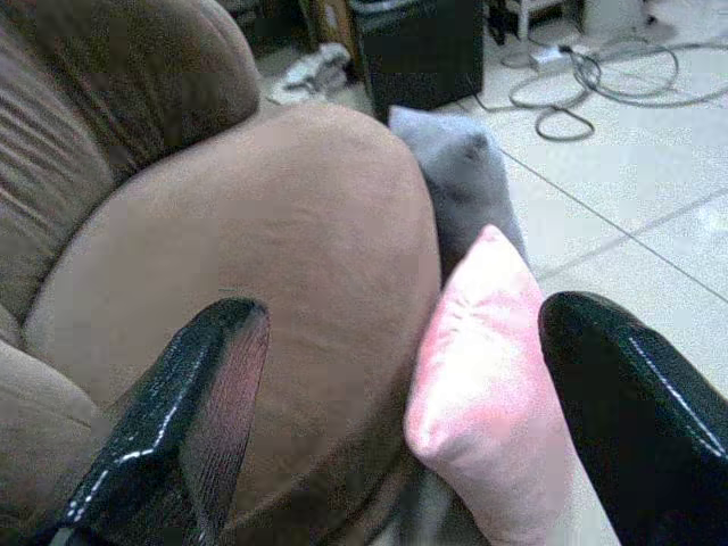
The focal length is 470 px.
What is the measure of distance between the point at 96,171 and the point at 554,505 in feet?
2.639

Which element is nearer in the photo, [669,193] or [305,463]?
[305,463]

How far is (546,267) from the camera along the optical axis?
948mm

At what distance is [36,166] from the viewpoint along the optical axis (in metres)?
0.651

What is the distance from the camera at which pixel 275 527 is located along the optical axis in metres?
0.420

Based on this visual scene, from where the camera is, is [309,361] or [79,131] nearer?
[309,361]

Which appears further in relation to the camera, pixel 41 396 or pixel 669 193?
pixel 669 193

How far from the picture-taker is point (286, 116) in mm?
808

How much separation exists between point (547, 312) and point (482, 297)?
41.1 centimetres

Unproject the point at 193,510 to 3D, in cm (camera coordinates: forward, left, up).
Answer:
(6.5, 2.3, -3.3)

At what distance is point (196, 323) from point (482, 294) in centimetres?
45.0

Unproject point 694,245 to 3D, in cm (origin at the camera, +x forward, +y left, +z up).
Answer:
(92.1, -65.6, 5.5)

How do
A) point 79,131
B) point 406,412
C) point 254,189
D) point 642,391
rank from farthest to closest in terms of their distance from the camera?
point 79,131 → point 254,189 → point 406,412 → point 642,391

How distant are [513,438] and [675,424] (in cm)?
43.0

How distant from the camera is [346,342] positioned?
445 mm

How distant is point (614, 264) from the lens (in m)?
0.923

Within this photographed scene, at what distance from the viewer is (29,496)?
329 millimetres

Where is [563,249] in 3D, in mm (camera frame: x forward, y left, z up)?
(975, -419, 49)

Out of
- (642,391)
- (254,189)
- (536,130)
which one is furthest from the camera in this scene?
(536,130)

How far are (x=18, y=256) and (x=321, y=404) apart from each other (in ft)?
1.512

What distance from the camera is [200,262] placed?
0.539 metres

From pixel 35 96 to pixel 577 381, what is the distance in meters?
0.823

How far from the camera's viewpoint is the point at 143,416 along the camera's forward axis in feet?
0.198
